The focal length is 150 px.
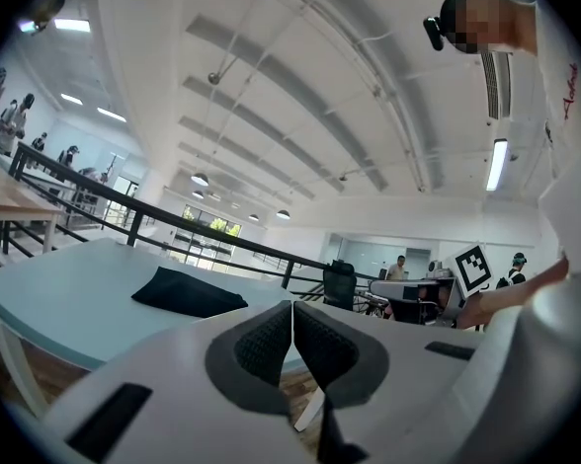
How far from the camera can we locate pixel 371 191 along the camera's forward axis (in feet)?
15.165

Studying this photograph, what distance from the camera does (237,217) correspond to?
702.5cm

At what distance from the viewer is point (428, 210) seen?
3.256m

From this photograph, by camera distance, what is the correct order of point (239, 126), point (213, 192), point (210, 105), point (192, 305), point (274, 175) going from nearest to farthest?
point (192, 305) < point (210, 105) < point (239, 126) < point (274, 175) < point (213, 192)

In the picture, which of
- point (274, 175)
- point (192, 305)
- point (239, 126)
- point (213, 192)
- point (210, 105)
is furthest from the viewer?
point (213, 192)

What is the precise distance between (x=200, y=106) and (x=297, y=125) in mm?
2733

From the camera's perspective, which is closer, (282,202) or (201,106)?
(201,106)

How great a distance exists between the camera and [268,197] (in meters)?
7.418

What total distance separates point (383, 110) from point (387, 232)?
3339mm

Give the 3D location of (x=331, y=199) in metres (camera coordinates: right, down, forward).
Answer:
(1.715, -1.343, 6.038)

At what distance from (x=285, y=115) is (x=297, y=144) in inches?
40.48

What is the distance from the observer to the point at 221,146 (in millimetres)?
4271

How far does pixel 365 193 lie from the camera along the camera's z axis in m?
4.876

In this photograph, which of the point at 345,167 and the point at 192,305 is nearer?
the point at 192,305

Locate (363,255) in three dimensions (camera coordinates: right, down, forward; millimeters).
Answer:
(2981, 968, 5761)

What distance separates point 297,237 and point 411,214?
4434 mm

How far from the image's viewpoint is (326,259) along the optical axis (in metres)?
5.820

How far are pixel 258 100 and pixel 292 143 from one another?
60.53 inches

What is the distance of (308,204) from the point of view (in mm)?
6889

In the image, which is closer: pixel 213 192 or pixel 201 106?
pixel 201 106

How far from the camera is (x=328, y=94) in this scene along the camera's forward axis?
2.036 m

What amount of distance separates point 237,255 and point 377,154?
6.749m

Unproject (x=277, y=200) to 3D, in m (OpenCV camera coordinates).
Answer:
(-0.686, -1.604, 7.558)
